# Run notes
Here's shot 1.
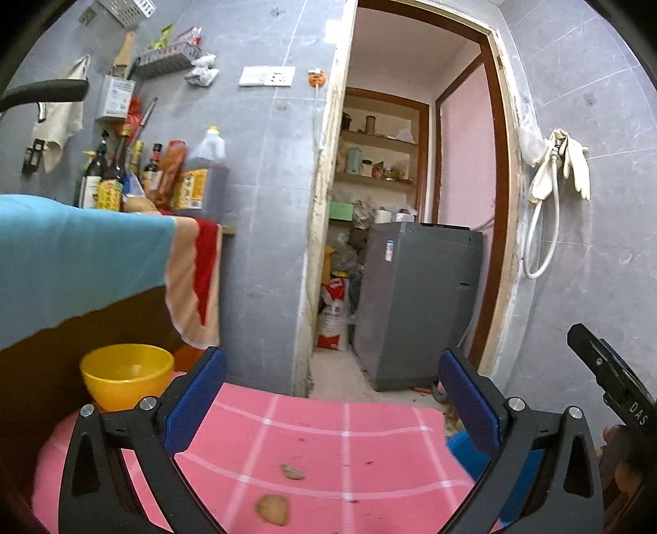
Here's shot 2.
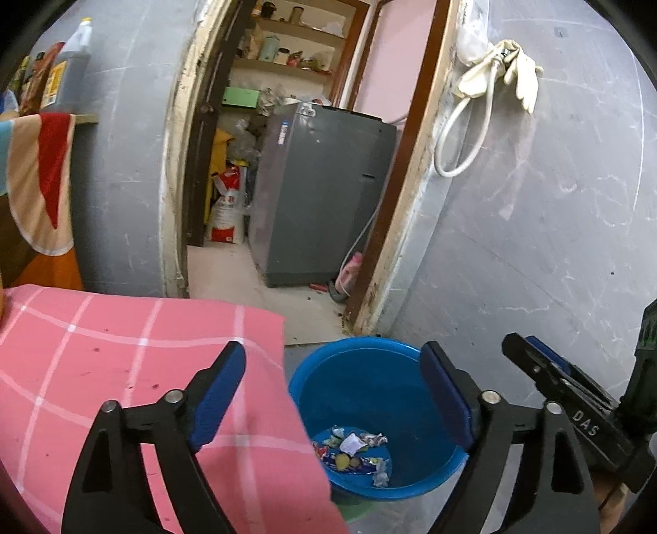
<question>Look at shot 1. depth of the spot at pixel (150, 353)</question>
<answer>It's 29.0 cm away.</answer>
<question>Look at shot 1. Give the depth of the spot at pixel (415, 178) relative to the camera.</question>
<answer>Its depth is about 189.7 cm.</answer>
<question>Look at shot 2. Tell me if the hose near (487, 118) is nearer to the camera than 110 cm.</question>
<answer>Yes</answer>
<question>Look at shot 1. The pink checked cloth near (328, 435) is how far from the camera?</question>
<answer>That's 28.0 cm.</answer>
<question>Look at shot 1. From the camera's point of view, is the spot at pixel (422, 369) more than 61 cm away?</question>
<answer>Yes</answer>
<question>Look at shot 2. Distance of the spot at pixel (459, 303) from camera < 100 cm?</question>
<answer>Yes</answer>
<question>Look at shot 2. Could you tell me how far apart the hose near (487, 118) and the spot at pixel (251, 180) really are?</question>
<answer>I'd say 132.3 cm.</answer>
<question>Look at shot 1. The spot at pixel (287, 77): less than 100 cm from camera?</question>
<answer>Yes</answer>
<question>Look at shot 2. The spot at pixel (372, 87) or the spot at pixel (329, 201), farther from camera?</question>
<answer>The spot at pixel (372, 87) is the farther one.</answer>
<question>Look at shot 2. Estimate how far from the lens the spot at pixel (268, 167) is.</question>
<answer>The depth is 109.5 cm.</answer>
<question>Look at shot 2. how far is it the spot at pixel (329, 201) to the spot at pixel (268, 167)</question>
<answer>It's about 34.5 cm.</answer>
